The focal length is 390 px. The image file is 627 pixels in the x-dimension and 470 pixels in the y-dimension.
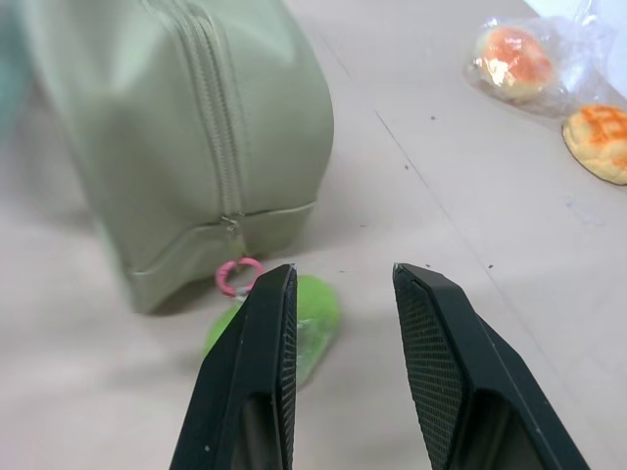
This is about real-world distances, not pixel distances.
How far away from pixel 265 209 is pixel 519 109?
14.84 inches

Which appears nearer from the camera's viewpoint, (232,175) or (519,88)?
(232,175)

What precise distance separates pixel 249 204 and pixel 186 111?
0.161 ft

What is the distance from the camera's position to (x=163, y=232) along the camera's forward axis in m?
0.16

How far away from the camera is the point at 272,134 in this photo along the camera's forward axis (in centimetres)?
15.5

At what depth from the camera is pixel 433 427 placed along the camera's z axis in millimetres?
73

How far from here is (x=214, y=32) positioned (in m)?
0.13

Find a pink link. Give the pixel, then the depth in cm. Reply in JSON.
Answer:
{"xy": [237, 276], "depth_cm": 22.9}

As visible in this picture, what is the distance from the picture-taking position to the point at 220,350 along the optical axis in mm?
69

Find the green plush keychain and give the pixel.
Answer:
[311, 311]

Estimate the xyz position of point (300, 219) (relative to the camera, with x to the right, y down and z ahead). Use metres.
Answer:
(-0.005, -0.008, 0.207)

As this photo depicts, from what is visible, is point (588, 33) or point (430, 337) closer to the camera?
point (430, 337)

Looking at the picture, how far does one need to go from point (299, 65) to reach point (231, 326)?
11.5cm

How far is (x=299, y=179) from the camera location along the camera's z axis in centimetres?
17.5

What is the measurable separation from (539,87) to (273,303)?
45.2 centimetres

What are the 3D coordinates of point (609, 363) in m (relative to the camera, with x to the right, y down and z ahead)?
(0.220, 0.094, 0.279)

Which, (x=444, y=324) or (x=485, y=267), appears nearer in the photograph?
(x=444, y=324)

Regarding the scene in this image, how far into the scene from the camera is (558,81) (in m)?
0.41

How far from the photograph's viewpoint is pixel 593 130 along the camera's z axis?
0.39 meters
